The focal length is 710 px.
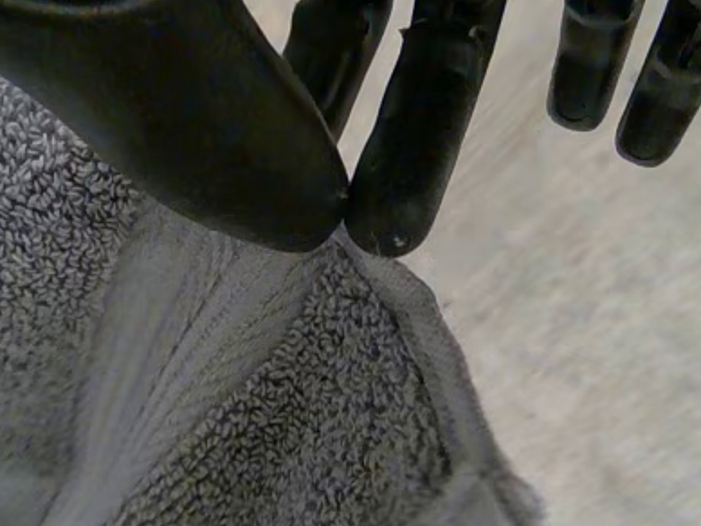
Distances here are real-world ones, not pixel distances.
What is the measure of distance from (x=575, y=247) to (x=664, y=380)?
14.3 centimetres

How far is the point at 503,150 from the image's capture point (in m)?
0.709

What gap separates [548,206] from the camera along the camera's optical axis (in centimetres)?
67.5

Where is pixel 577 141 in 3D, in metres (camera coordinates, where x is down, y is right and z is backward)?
(-0.114, 0.215, -0.674)

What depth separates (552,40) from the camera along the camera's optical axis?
705 millimetres

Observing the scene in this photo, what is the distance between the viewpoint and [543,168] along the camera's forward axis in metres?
0.685

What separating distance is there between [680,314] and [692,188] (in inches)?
4.37

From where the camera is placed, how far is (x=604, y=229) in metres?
0.644

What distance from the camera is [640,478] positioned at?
0.587 meters

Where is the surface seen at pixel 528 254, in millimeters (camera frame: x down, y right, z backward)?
(-7, 170, -675)

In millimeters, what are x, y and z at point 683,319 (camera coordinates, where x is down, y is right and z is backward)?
(49, 285, -595)

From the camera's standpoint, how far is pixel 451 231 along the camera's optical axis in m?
0.721

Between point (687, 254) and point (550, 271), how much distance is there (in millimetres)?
119

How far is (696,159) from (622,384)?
0.679ft

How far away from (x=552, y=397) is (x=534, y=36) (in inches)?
14.02

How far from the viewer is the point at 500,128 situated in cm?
71.6

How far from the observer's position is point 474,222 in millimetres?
710
